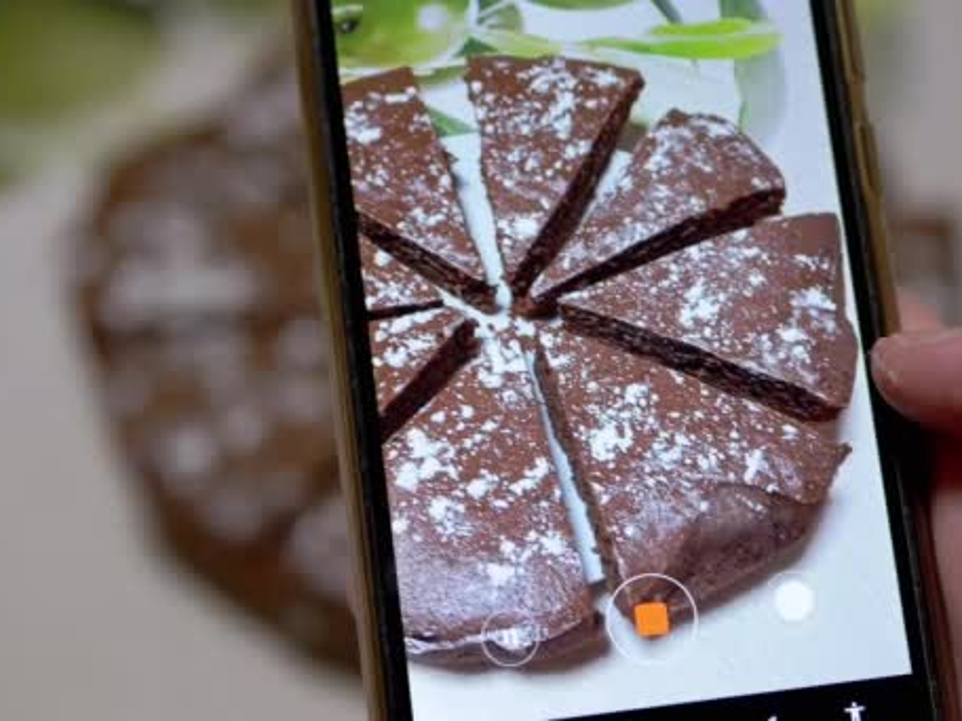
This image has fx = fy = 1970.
<question>Give me the range from the camera to the blurry cake in background at (224, 361). (in inches) Answer in JSON.</question>
<answer>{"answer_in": 24.9}</answer>
<question>Estimate the camera's range to the spot at pixel (123, 47). (in inches) Answer in JSON.</question>
<answer>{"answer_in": 28.4}</answer>
<question>Estimate depth: the spot at pixel (682, 445). (in inches) Answer in JSON.</question>
<answer>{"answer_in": 17.1}</answer>
<question>So how far is the blurry cake in background at (224, 361) from the spot at pixel (287, 414)? (in inches) Answer in JSON.</question>
<answer>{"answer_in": 1.1}</answer>
<question>From where this photo was taken, how far away is the spot at pixel (20, 555)? (in inches) Answer in JSON.</question>
<answer>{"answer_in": 26.2}</answer>
<question>Let me check the distance from the spot at pixel (123, 47) to the spot at pixel (682, 445). (in inches) Answer in JSON.</question>
<answer>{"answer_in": 14.3}</answer>
